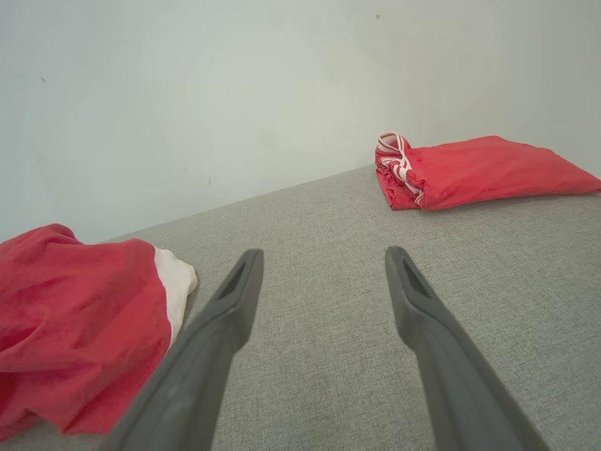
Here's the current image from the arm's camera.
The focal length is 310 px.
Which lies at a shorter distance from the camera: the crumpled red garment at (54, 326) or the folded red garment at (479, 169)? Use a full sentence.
Between the folded red garment at (479, 169) and the crumpled red garment at (54, 326), the nearer to the camera turns out to be the crumpled red garment.
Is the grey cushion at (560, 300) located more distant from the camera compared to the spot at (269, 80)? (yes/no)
no
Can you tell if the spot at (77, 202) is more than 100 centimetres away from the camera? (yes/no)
no
